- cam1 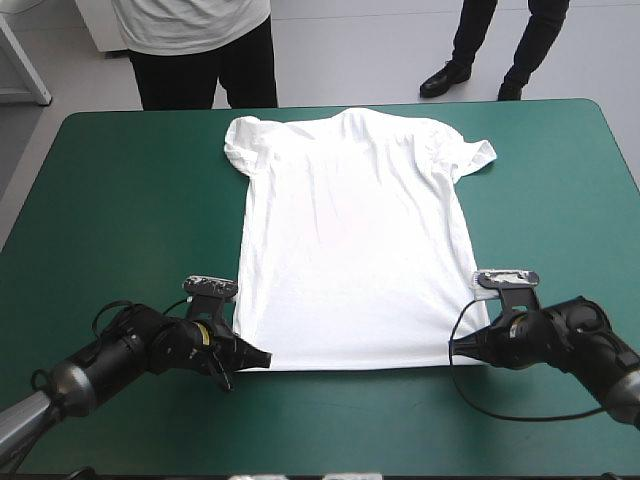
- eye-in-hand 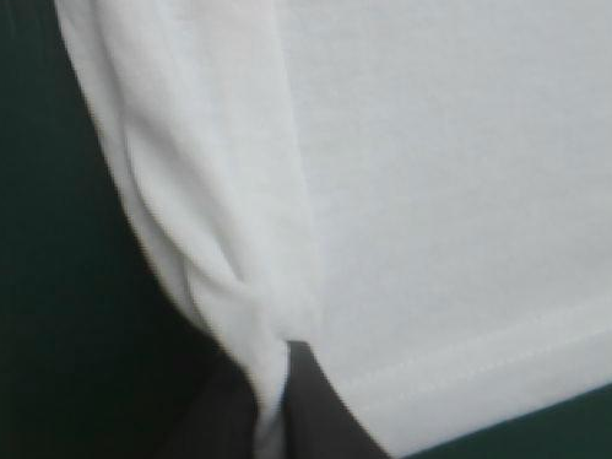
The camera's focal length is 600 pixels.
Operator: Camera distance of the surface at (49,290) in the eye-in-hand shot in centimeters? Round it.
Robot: 13 cm
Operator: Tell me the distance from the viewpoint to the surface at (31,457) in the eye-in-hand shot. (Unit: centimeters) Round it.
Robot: 13 cm
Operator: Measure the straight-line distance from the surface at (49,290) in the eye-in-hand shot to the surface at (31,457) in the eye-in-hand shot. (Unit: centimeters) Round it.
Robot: 4 cm
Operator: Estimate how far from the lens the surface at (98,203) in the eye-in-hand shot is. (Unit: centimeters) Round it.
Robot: 13 cm
